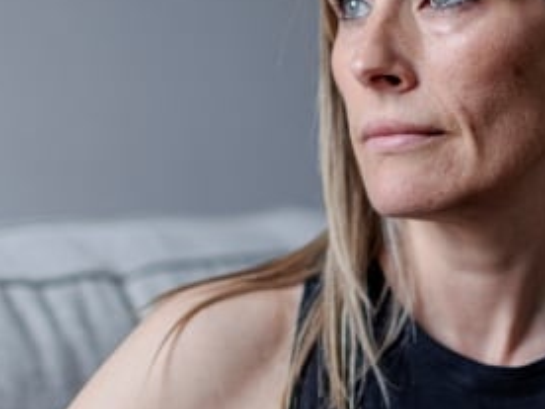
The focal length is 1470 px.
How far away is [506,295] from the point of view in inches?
46.8

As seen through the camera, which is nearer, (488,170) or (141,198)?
(488,170)

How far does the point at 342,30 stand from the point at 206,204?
3.93ft

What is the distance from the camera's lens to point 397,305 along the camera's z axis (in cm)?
121

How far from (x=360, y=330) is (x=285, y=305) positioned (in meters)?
0.07

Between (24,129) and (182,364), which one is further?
(24,129)

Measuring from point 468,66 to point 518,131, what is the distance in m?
0.07

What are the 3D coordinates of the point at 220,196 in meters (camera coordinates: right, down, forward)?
(-0.08, -0.01, 2.36)

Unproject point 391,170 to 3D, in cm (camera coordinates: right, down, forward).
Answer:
(9, -2, 108)

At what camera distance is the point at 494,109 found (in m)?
1.09

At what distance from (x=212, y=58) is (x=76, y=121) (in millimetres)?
286

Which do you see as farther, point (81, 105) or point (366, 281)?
point (81, 105)

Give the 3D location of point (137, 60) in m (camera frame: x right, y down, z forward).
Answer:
(-0.20, -0.22, 2.22)

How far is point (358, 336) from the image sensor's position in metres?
1.18

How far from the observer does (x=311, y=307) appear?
1217 millimetres

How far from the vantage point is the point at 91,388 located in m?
1.13

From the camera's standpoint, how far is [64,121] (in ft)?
6.96

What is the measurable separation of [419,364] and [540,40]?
0.91 feet

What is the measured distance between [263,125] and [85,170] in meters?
0.37

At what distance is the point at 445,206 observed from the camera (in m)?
1.09

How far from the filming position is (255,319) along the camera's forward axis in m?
1.19
